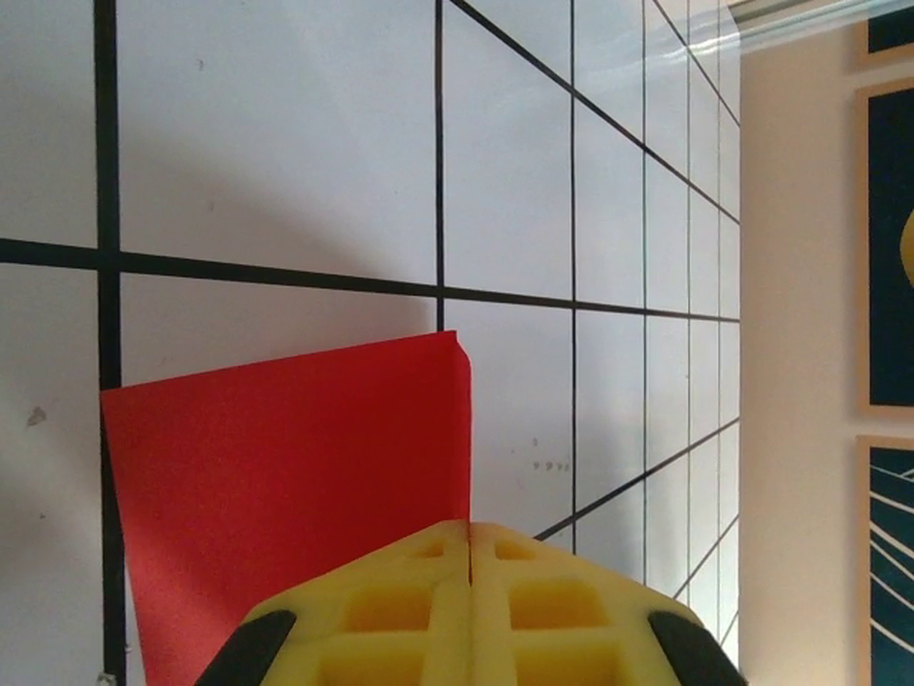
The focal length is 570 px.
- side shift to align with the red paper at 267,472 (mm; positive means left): 44
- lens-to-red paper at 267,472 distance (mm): 129
